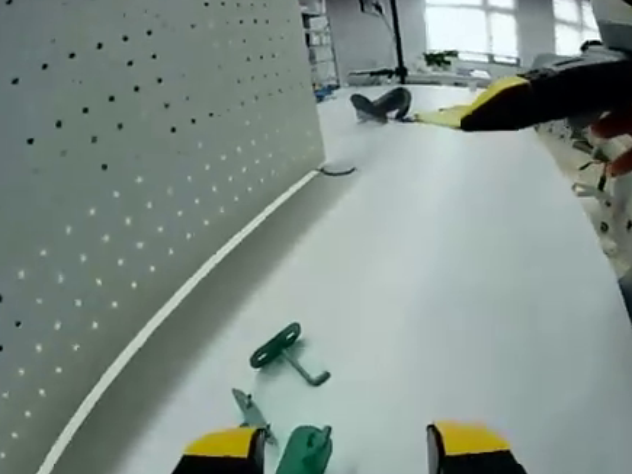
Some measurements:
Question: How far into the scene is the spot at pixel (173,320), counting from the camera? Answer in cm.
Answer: Roughly 26.1 centimeters from the viewpoint.

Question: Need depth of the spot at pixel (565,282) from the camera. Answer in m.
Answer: 0.206 meters.

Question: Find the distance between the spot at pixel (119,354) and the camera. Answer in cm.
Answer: 22.0 centimeters from the camera.

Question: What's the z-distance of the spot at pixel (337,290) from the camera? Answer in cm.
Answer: Somewhere near 25.6 centimeters.

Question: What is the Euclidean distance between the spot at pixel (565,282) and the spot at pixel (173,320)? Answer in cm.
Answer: That's roughly 36.5 centimeters.

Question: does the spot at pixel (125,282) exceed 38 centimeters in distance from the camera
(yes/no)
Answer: no

